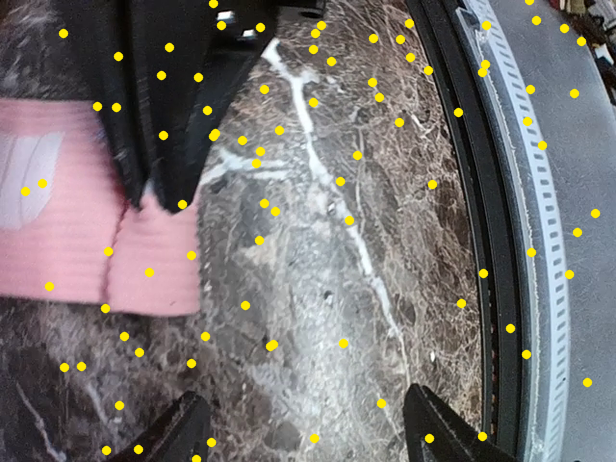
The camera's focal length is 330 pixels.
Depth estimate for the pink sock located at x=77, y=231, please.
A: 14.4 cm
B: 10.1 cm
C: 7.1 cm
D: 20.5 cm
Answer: B: 10.1 cm
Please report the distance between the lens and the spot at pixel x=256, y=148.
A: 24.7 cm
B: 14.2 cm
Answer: B: 14.2 cm
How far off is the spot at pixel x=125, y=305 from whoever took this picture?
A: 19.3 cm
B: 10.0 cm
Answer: B: 10.0 cm
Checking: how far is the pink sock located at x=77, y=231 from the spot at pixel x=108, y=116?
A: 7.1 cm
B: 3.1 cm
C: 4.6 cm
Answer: C: 4.6 cm
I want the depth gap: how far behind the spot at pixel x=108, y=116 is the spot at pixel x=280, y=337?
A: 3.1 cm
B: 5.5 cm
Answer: B: 5.5 cm
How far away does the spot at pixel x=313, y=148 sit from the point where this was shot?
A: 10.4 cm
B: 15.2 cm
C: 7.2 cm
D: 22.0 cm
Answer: B: 15.2 cm
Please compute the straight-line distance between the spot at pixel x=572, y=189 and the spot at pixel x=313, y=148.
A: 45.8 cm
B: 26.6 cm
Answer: B: 26.6 cm
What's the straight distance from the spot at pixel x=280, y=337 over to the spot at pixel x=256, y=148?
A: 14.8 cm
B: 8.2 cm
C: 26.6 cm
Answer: B: 8.2 cm
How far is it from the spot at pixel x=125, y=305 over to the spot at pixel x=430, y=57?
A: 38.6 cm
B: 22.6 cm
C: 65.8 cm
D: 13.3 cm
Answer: B: 22.6 cm
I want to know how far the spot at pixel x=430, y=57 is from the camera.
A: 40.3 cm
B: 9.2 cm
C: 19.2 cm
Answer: C: 19.2 cm
